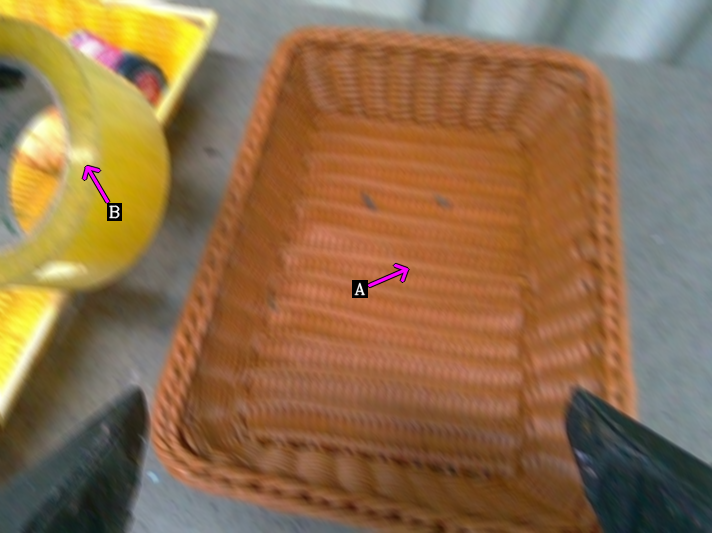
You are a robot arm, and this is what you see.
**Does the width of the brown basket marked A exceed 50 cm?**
no

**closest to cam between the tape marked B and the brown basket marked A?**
the tape

